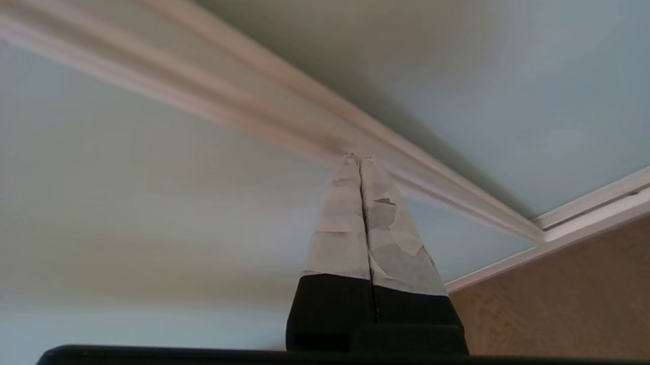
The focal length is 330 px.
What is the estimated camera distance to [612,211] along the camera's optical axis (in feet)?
1.71

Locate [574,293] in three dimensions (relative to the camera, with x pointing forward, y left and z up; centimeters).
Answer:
(60.4, -46.1, -20.4)

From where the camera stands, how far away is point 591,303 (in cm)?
58.6

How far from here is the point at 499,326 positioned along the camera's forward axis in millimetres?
664

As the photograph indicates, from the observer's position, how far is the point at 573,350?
1.908ft

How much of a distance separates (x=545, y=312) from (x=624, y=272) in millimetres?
149

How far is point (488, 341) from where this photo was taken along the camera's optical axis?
670 millimetres

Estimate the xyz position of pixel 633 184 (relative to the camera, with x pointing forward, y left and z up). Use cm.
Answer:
(50.9, -48.2, 0.0)

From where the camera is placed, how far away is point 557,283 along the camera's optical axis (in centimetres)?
62.2

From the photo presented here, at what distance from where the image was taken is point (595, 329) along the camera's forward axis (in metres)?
0.57

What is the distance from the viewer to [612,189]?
52.1cm

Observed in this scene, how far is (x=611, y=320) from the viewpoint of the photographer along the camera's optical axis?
0.56m

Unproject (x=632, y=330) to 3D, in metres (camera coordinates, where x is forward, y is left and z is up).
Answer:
(0.547, -0.515, -0.246)
